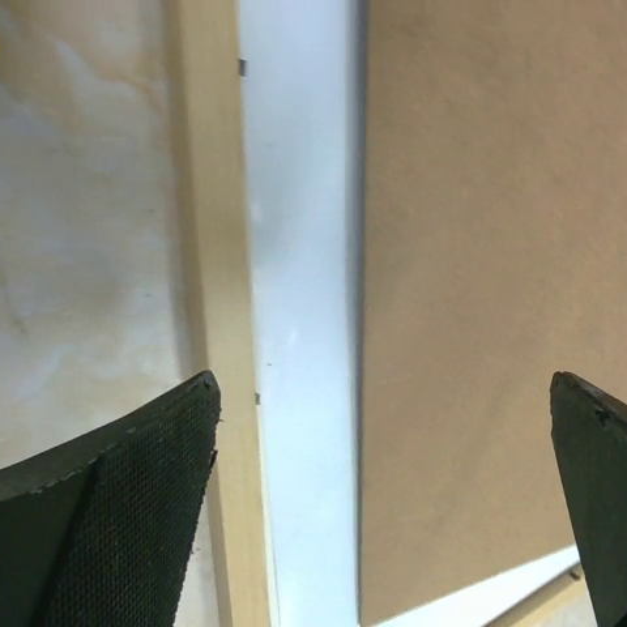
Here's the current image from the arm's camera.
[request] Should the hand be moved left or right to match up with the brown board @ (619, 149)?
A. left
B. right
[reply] B
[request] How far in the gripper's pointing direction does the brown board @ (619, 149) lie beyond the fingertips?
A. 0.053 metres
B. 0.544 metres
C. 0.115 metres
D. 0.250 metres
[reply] C
